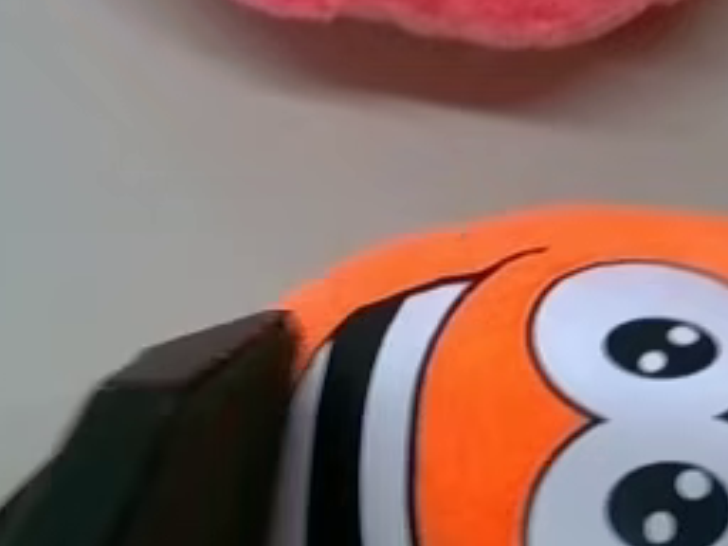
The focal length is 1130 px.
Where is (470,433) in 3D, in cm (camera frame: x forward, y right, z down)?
(8.9, 0.9, 1.3)

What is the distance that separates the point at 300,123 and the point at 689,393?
74 mm

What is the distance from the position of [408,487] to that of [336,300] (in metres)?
0.023

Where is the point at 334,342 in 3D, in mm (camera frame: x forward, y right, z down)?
(100, -2, 6)

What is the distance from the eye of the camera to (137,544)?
7.1 cm

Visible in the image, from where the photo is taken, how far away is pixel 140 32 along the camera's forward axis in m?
0.153

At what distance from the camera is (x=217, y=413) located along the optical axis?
87 mm

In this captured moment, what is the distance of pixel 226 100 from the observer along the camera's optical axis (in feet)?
0.484

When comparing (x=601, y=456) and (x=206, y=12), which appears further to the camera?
(x=206, y=12)

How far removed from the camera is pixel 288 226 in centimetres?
13.9

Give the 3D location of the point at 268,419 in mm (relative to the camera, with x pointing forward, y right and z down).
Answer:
(96, -8, 12)

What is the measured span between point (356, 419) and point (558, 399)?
0.017m

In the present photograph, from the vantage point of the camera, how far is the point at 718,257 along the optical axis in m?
0.100

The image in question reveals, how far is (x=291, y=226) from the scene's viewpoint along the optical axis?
0.139 m

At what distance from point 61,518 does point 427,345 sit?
0.035 metres

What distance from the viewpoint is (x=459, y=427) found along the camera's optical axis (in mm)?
90

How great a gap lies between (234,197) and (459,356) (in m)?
0.056

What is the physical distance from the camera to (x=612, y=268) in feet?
0.324
